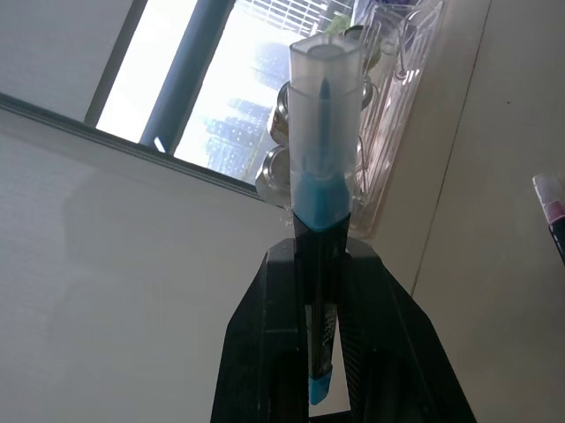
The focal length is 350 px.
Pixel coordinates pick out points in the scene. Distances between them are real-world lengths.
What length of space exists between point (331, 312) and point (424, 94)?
300 millimetres

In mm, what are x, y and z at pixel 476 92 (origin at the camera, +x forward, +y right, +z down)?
(248, 139, -87)

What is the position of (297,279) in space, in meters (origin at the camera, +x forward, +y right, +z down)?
(0.074, 0.003, 0.014)

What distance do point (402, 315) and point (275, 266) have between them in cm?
2.8

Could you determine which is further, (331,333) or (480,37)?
(480,37)

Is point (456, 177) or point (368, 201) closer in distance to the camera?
point (456, 177)

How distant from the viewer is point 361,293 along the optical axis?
7.0 centimetres

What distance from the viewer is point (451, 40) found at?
30.9cm

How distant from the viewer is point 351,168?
0.07 meters

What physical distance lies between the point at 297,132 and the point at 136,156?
2.890 feet

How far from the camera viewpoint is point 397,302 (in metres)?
0.07

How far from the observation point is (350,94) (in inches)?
2.58

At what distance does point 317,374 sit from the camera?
0.328 feet

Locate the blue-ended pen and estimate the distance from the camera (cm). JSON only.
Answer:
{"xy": [323, 190], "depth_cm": 7.1}

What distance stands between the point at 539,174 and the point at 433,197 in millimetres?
87

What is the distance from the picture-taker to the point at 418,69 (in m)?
0.35

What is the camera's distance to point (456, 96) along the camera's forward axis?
0.27 meters

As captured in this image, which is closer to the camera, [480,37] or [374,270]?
[374,270]
